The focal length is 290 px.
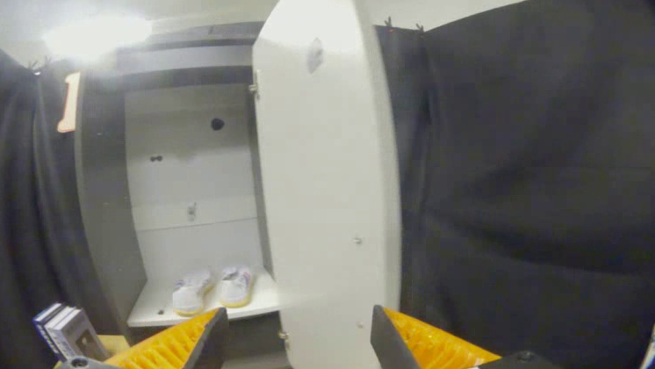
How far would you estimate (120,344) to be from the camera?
0.62 metres

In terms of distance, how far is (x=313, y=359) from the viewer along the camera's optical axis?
0.37 meters

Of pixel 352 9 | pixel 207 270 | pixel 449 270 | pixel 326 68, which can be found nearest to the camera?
pixel 352 9

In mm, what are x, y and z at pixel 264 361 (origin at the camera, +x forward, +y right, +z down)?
(532, -137, 466)

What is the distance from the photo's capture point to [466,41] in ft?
2.69

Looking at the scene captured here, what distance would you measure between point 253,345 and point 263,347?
1.16 inches

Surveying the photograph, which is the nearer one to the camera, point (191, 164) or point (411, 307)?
point (191, 164)

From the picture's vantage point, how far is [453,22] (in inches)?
33.23

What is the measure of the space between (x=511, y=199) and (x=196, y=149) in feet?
3.08

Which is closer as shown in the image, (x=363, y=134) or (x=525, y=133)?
(x=363, y=134)

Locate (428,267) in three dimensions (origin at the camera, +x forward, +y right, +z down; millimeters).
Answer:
(1078, 415, 380)

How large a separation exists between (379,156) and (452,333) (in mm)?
1168

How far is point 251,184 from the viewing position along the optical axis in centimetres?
77.5

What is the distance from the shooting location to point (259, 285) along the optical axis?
2.048 feet

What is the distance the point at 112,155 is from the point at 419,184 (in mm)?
973

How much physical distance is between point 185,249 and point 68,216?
21.02 inches

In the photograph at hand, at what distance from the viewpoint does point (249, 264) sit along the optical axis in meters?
0.78

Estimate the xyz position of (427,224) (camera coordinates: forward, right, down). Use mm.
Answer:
(1063, 389, 173)

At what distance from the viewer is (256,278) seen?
0.67 metres

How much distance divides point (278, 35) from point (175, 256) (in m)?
0.67

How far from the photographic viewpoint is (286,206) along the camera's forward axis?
0.39 meters

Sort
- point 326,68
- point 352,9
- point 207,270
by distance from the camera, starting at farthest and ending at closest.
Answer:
1. point 207,270
2. point 326,68
3. point 352,9
